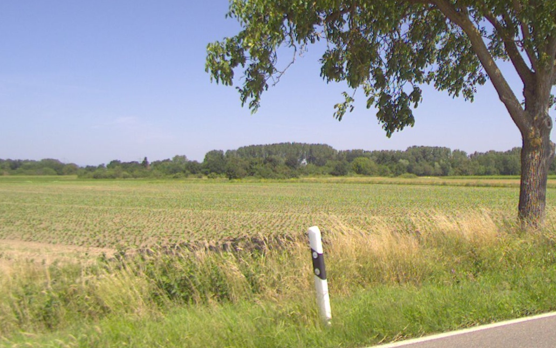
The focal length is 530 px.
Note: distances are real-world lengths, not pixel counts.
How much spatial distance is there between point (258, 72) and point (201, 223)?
1709 cm

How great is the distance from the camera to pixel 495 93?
35.4 feet

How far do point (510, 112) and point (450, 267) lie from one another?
4.58 metres

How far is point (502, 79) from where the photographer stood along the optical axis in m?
10.6

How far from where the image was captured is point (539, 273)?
23.7 ft

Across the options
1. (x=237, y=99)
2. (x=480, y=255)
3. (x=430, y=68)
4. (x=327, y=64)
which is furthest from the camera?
(x=430, y=68)

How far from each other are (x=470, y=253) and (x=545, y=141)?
14.4 feet

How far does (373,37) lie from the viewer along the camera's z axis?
39.8 ft

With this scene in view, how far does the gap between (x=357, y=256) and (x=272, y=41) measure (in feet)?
11.2

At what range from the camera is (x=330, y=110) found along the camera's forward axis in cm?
942

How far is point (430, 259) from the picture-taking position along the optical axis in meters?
7.31

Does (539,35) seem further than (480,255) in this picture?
Yes

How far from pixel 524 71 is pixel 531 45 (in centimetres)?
82

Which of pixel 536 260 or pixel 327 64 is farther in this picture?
pixel 327 64

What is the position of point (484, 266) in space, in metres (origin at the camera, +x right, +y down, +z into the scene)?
(3.16, 1.36, 7.84)

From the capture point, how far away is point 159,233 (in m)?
20.4

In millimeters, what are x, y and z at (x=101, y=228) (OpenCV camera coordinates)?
(-7276, 2194, 23439)

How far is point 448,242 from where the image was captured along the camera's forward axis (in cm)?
957

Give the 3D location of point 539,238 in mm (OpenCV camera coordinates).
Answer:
(4874, 1152, 9408)

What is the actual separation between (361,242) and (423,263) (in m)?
1.31

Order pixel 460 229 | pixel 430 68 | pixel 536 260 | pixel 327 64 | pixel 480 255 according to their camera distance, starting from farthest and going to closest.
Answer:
pixel 430 68
pixel 327 64
pixel 460 229
pixel 536 260
pixel 480 255

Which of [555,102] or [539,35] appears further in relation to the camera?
[555,102]

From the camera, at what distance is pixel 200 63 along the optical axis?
29.0 ft
